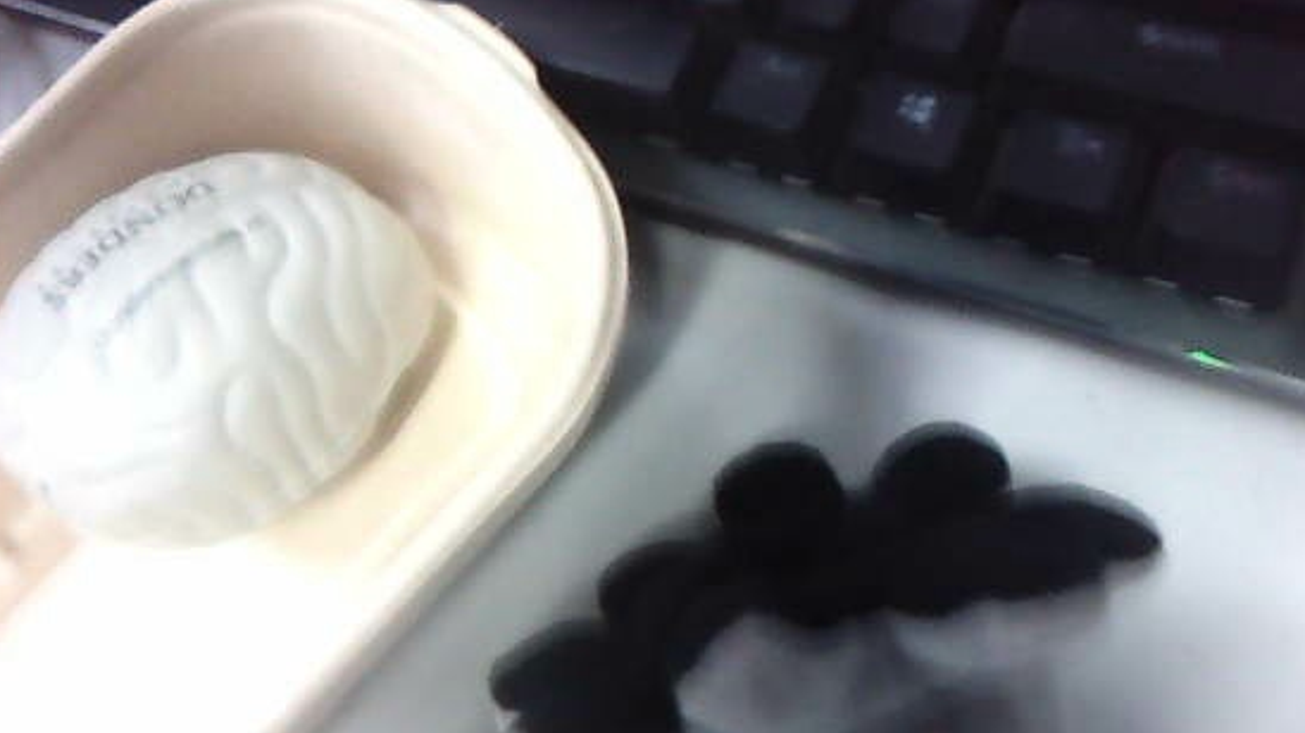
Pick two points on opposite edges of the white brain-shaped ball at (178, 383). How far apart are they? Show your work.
Actual size ≈ 7.1 cm
Edges: (71, 527), (337, 172)
Size in pixels = sqrt((337 - 71)^2 + (527 - 172)^2) = 444 px
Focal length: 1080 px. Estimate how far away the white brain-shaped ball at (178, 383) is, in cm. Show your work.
Distance = focal length * actual size / size in pixels = 1080 * 7.1 / 444 = 17.3 cm
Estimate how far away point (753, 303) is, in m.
0.20
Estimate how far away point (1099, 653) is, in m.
0.17
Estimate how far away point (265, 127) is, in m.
0.20
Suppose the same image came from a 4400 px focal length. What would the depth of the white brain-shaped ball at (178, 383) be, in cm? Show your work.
Distance = focal length * actual size / size in pixels = 4400 * 7.1 / 444 = 70.4 cm
